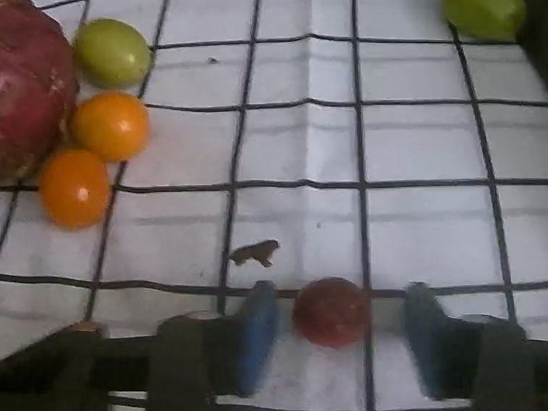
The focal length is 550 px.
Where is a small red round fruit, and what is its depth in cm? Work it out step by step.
Location: (332, 310)
Edges: (292, 308), (371, 316)
Span in the image = √((371 - 292)² + (316 - 308)²) = 79 px
Physical span ≈ 2.4 cm
Depth = focal length · physical span / span in the image = 550 · 2.4 / 79 = 16.7 cm
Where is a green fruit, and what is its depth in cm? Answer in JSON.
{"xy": [111, 50], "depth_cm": 21.2}
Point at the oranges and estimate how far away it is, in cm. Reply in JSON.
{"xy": [109, 125], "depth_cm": 18.8}
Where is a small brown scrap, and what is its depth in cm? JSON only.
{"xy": [257, 253], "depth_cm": 18.0}
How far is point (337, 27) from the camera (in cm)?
24.6
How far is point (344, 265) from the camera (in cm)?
17.7
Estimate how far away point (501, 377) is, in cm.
7.3
